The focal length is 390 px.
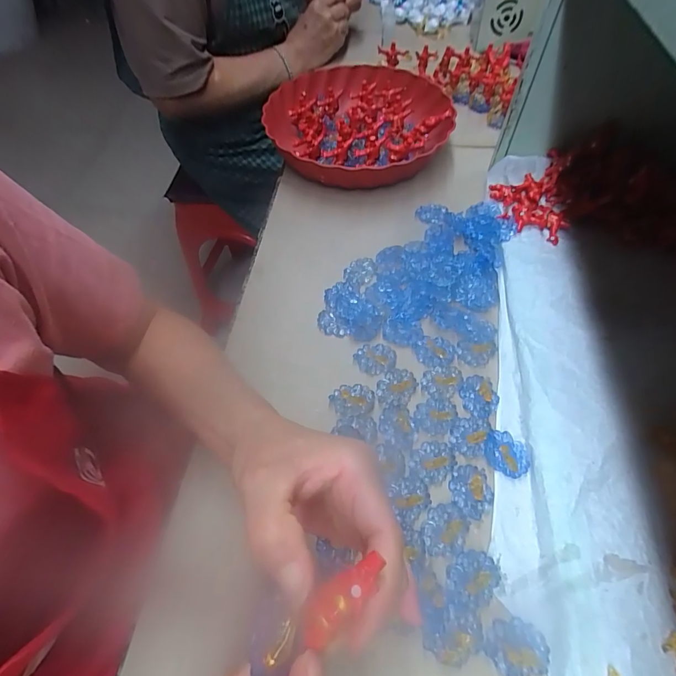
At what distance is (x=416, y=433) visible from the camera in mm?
326

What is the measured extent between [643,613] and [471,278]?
0.286 m

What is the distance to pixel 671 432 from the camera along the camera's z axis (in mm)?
303

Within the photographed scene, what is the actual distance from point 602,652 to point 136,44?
790mm

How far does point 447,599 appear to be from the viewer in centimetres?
26.7

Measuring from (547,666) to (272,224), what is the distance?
46.8 cm

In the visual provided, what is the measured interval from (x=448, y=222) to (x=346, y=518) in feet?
1.173

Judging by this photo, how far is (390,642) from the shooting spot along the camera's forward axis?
25.4 cm

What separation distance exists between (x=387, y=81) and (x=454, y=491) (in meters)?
0.534

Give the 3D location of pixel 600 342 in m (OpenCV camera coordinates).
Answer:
(0.233, 0.004, 0.350)

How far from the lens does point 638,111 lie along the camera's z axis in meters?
0.398

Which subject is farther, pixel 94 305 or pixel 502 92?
pixel 502 92

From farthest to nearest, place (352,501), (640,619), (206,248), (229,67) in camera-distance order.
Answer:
(206,248) → (229,67) → (640,619) → (352,501)

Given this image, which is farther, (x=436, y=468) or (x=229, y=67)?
(x=229, y=67)

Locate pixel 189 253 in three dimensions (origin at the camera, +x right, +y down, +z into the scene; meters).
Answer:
(-0.395, -0.224, 1.045)

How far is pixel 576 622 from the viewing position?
0.812 ft

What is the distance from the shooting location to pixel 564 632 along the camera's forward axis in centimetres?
24.6

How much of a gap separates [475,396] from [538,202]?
24.8 cm

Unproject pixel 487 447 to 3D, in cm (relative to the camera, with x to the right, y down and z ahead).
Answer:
(12.0, 8.8, 31.5)

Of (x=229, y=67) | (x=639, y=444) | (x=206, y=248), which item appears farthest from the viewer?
(x=206, y=248)

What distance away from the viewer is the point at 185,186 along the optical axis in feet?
2.734

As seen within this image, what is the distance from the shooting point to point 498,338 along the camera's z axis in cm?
36.7

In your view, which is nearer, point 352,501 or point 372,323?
point 352,501
